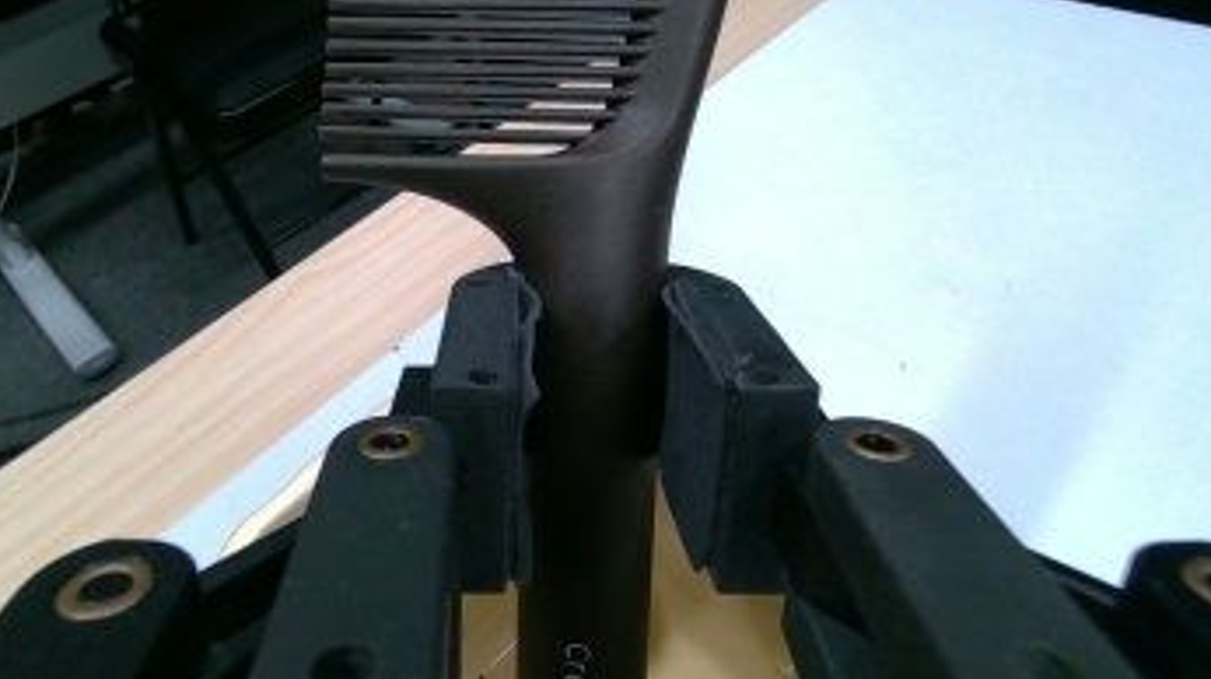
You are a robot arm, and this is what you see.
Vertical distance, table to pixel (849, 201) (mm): 0
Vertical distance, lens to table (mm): 214
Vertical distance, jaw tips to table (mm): 130
